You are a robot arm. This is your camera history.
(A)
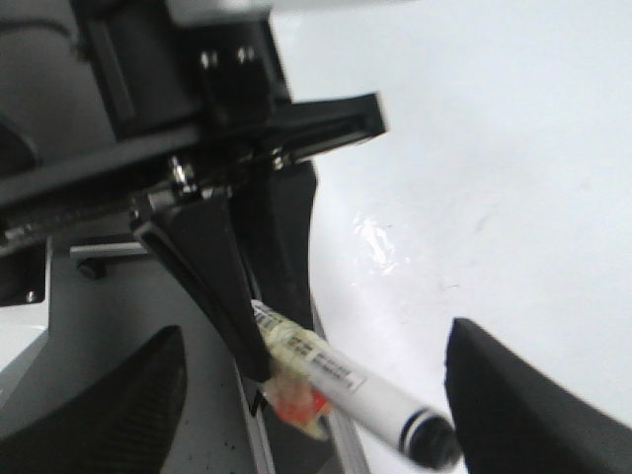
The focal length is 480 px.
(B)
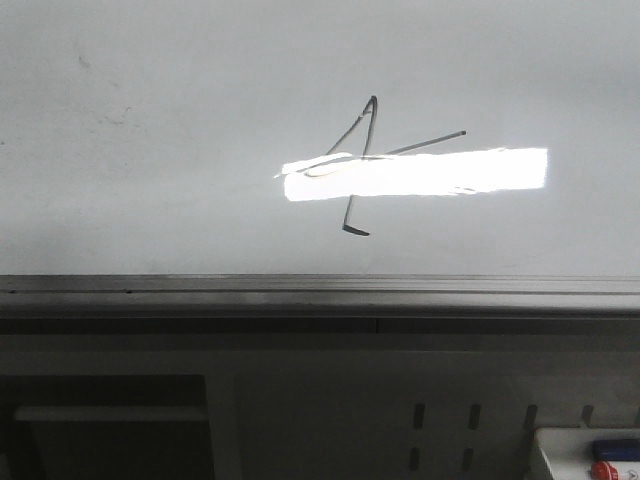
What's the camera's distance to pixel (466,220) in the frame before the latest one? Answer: That's 14.9 inches.
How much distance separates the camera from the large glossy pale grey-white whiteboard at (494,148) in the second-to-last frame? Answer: 15.5 inches.
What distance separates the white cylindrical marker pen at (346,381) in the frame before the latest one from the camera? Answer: 4.8 inches or so.
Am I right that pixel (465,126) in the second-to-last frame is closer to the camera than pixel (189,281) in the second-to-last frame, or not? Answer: No.
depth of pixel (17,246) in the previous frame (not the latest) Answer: The depth is 6.1 inches.
